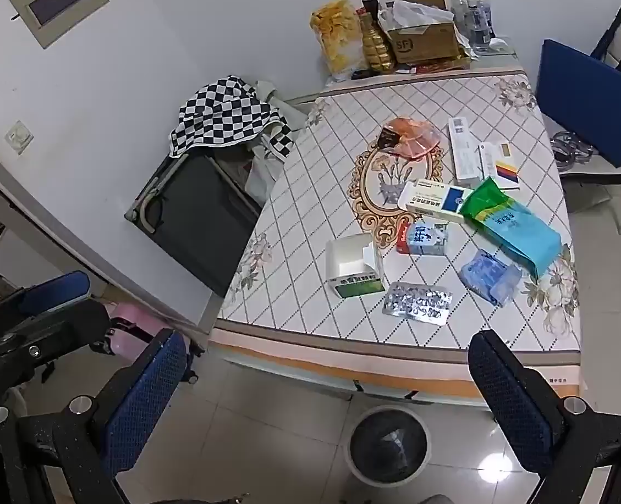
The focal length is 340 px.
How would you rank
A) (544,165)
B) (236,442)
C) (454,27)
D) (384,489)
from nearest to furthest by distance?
(544,165), (454,27), (384,489), (236,442)

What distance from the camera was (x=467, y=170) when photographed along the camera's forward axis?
601 mm

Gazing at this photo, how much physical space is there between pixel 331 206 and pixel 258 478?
108.1 cm

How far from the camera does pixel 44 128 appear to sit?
0.854 metres

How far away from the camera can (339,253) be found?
22.06 inches

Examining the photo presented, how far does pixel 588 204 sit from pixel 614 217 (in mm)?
151

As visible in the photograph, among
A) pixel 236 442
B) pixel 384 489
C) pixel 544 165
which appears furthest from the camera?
pixel 236 442

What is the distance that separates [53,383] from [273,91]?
2.610m

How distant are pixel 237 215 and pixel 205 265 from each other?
0.268 metres

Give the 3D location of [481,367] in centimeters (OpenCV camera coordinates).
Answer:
(5.6, 3.9, 9.8)

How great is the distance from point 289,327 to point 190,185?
918 millimetres

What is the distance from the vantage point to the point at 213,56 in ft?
4.375

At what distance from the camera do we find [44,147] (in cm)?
86.6

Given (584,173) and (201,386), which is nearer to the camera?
(584,173)

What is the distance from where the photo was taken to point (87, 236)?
106.2 centimetres

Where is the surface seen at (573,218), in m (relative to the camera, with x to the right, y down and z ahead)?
(1.166, -0.134, 1.172)

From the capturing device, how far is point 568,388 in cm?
35.4

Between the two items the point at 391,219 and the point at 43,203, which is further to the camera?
the point at 43,203

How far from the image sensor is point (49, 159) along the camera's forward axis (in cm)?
89.0

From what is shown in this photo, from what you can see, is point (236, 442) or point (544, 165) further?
point (236, 442)

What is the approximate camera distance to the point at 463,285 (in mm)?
520

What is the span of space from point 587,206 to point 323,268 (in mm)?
1335

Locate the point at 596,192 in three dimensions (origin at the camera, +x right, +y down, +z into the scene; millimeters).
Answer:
(1305, -254, 1125)
